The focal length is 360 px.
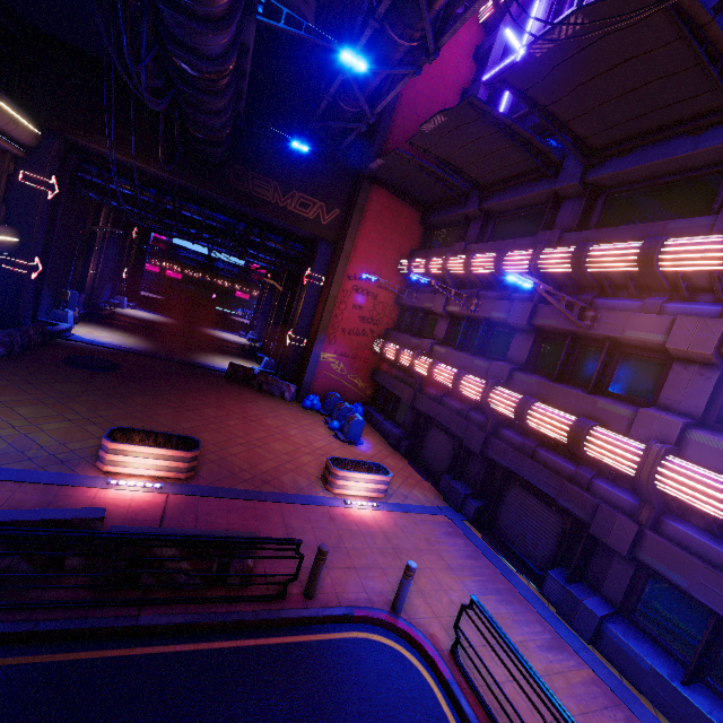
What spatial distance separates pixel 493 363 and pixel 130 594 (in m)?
11.6

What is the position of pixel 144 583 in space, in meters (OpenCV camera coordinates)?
(-3.67, 3.75, 6.11)

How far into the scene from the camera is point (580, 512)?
361 inches

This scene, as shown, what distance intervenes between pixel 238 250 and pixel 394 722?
954 inches

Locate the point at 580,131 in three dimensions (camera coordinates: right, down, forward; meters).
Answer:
(6.41, -6.74, 10.60)

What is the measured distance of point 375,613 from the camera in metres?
7.20

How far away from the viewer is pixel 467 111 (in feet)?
37.0

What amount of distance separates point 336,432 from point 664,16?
1569 cm

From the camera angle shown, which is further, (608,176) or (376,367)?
(376,367)

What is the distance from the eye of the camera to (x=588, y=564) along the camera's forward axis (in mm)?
9219

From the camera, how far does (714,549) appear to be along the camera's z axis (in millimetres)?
7047

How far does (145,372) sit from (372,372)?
38.6ft

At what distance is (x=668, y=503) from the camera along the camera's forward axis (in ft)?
26.0

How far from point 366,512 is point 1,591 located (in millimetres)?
7893

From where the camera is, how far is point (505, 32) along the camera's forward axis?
17.2 metres

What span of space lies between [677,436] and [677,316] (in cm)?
269

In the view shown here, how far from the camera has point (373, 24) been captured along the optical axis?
10.8 meters

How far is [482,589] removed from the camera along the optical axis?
9.03 meters

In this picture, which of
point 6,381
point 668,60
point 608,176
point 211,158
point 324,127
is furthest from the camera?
point 324,127

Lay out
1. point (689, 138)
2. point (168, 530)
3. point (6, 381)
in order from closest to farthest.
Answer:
point (168, 530) → point (689, 138) → point (6, 381)

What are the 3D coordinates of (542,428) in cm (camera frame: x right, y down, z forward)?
(509, 189, 1014)

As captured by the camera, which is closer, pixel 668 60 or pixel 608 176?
pixel 668 60

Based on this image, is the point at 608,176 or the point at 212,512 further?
the point at 608,176
